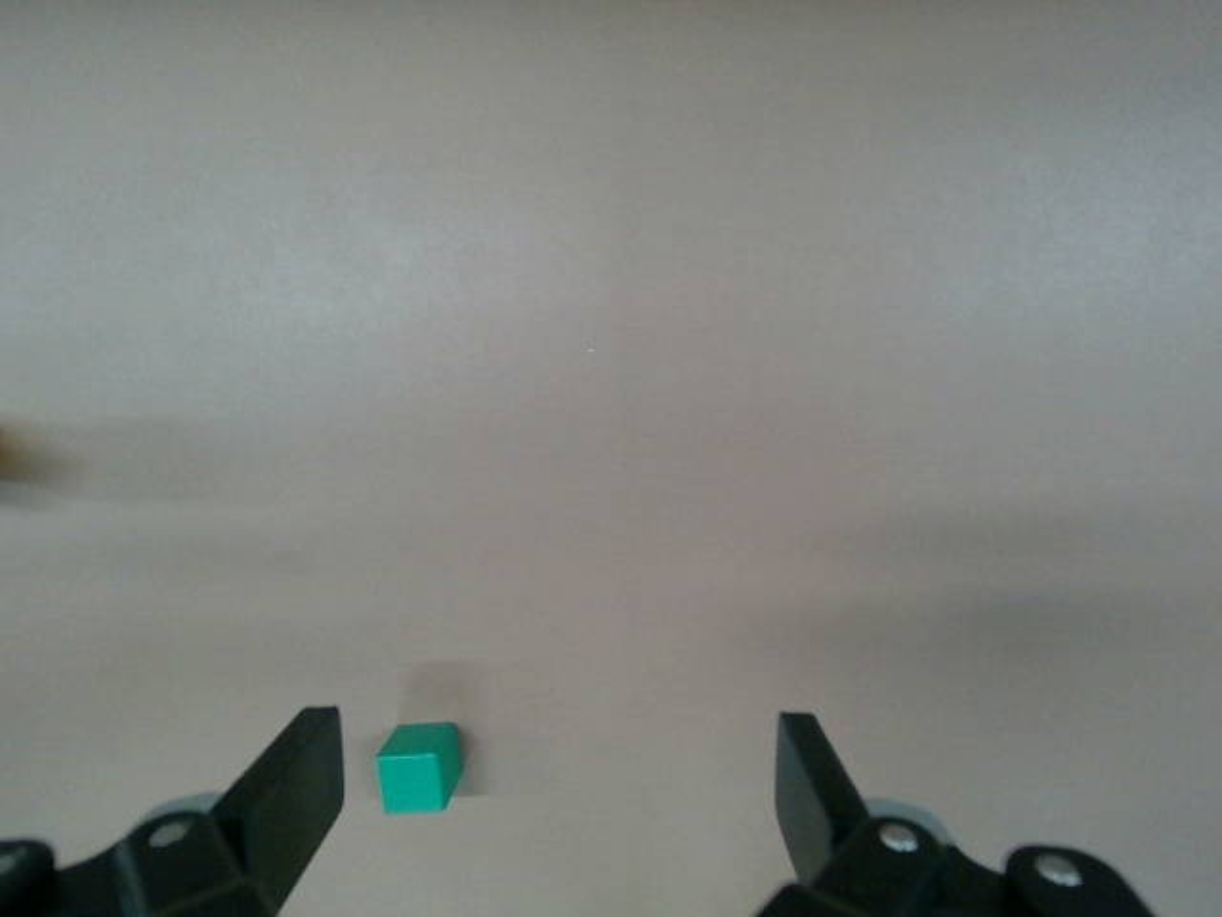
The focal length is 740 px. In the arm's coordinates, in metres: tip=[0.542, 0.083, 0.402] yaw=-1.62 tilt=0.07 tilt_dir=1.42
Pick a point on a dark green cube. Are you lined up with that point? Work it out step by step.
Dark green cube: pixel (421, 767)
Spot straight below the gripper: (635, 481)
Gap right in the picture: about -0.163 m
Gap up in the picture: about -0.212 m
Picture right, in the arm's axes = (cos(yaw), sin(yaw)) = (cos(-1.62), sin(-1.62)) = (-0.049, -0.999)
Picture up, in the arm's axes = (-sin(yaw), cos(yaw)) = (0.999, -0.049)
Move = gap right * picture right + gap up * picture up = -0.163 * (-0.049, -0.999) + (-0.212) * (0.999, -0.049) = (-0.204, 0.173) m
New position = tip + move = (0.542, 0.083) + (-0.204, 0.173) = (0.338, 0.256) m
Distance to move = sqrt((-0.204)^2 + 0.173^2) = 0.267 m
Lined up (within 0.02 m)? 0.267 >= 0.02, so no
